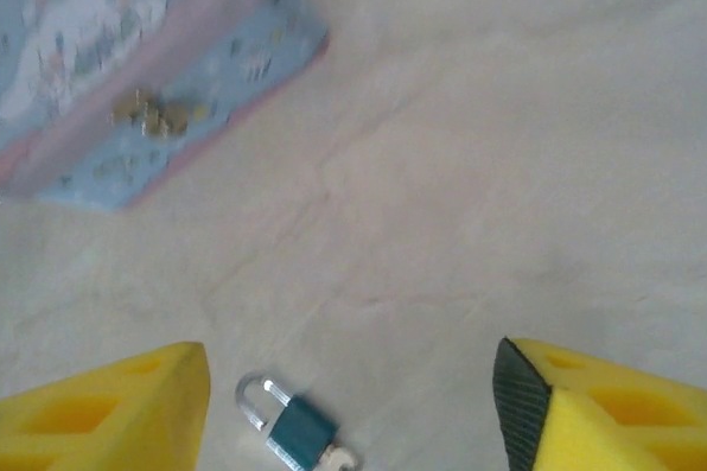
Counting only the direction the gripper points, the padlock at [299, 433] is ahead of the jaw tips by 3in.
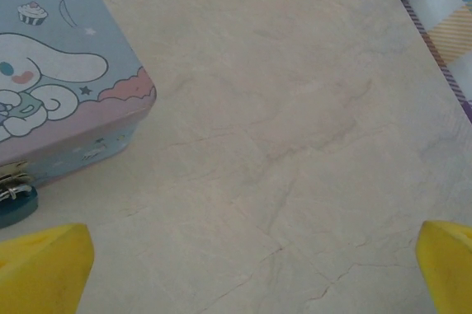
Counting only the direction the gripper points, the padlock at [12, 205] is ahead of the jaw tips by 3in.
